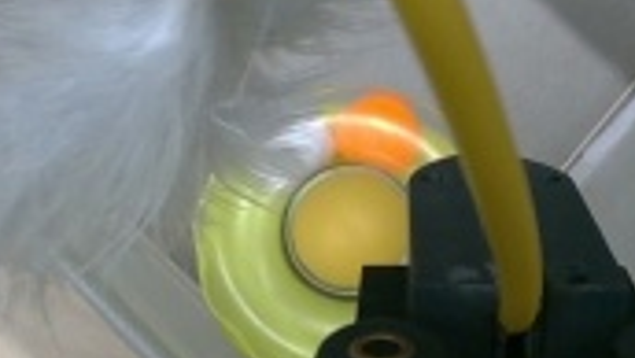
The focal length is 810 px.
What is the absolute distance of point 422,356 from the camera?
0.073m

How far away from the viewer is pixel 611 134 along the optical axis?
389mm

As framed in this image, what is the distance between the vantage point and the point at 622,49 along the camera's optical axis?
39.5cm

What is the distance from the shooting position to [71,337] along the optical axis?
0.388 metres

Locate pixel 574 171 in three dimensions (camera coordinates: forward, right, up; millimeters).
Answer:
(388, 128, 4)

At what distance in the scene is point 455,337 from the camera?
8.2cm

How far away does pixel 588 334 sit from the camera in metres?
0.078

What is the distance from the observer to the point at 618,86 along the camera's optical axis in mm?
393

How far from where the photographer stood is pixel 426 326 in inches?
3.26

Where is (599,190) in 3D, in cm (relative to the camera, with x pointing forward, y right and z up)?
(34.5, 12.6, -0.5)

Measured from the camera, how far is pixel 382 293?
0.316ft

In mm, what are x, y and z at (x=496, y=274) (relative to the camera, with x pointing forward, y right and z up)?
(82, 19, -10)
